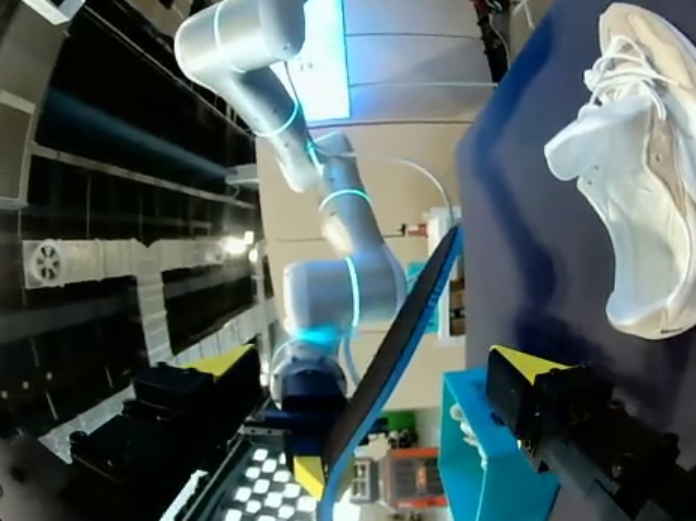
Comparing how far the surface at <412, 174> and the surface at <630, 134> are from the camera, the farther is the surface at <412, 174>.
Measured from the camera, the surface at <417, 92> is 200 centimetres away.
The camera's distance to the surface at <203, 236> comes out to 613 centimetres.
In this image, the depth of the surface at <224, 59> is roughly 34 centimetres.
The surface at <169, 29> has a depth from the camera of 399 centimetres.
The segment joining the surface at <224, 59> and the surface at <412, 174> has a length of 194 centimetres.
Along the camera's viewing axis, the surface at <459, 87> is 197 centimetres out.
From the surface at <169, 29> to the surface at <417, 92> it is 527 centimetres.
